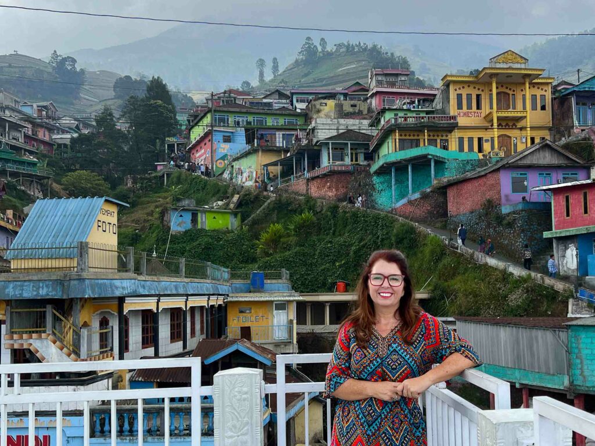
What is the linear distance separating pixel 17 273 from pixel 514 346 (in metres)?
15.0

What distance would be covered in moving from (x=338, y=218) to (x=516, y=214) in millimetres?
14118

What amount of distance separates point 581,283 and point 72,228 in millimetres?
19294

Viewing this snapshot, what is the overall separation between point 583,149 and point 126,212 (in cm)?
3910

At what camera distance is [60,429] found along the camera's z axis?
4148 millimetres

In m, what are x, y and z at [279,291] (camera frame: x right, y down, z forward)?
(-0.95, 3.57, 28.92)

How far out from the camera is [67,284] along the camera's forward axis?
1334 cm

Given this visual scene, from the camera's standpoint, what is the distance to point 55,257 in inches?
555

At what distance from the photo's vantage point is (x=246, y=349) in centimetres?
1520

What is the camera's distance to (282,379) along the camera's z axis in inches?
170

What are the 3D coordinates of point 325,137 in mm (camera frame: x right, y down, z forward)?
(2554, -7930, 51656)

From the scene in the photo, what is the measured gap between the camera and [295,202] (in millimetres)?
44219

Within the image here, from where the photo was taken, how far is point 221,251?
135 ft

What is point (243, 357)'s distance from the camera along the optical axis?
15.5 metres

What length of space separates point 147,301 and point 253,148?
34962 millimetres

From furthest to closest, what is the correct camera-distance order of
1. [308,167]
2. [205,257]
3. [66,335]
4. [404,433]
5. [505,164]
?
[308,167]
[205,257]
[505,164]
[66,335]
[404,433]

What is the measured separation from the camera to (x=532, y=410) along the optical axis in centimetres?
284

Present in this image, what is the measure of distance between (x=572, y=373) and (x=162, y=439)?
1208 cm

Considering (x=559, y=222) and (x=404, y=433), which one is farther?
(x=559, y=222)

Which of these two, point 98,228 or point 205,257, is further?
point 205,257

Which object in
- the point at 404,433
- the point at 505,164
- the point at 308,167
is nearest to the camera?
the point at 404,433

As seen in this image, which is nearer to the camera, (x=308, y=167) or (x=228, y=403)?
(x=228, y=403)

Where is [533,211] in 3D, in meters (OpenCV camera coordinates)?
(11.81, -0.57, 27.98)
